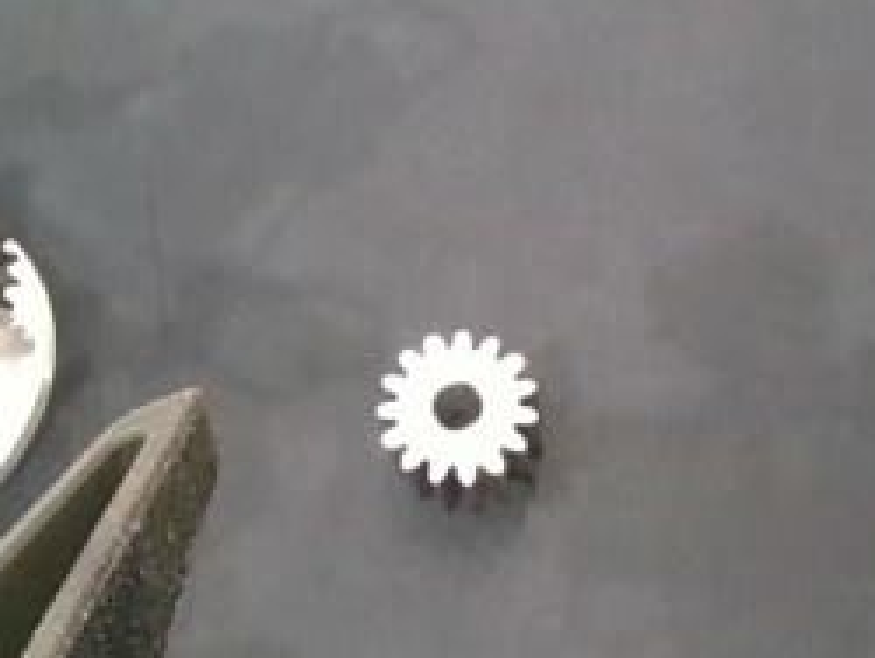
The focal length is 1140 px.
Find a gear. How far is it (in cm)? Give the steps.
Position in the image: (456, 407)
Edge pixels: (453, 339), (465, 497)
Span in the image = sqrt((465 - 453)^2 + (497 - 339)^2) = 158 px
Actual span: about 5.0 cm
Distance = focal length * actual span / span in the image = 1140 * 5.0 / 158 = 36.1 cm
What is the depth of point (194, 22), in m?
0.43
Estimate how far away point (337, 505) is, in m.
0.38
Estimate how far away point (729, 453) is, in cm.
37.5
